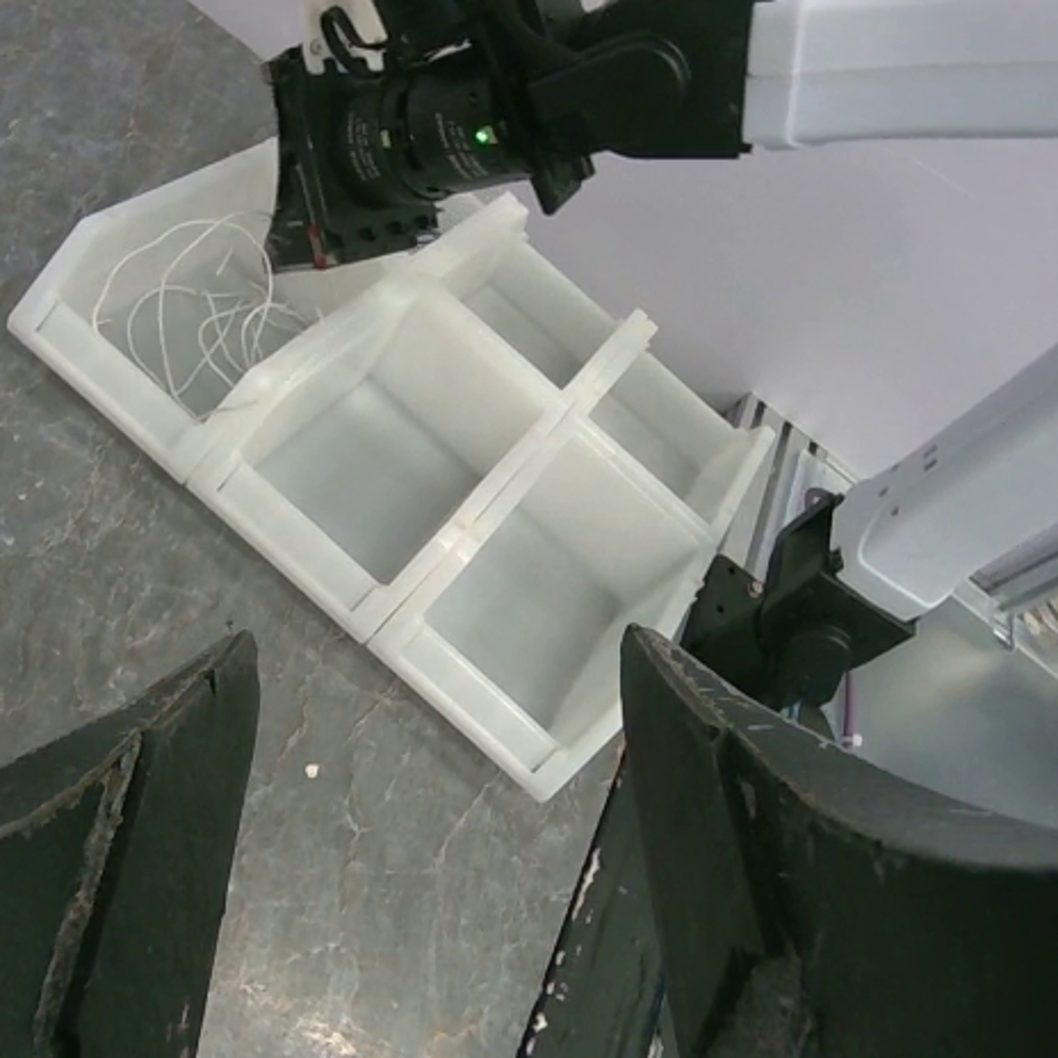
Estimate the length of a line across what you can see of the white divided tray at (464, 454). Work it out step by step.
Real span ≈ 35.8 cm
Opposite edges: (172, 186), (673, 631)
Span in pixels = √((673 − 172)² + (631 − 186)²) = 670 px
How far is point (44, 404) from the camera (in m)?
0.463
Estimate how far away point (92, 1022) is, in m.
0.080
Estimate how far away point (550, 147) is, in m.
0.351
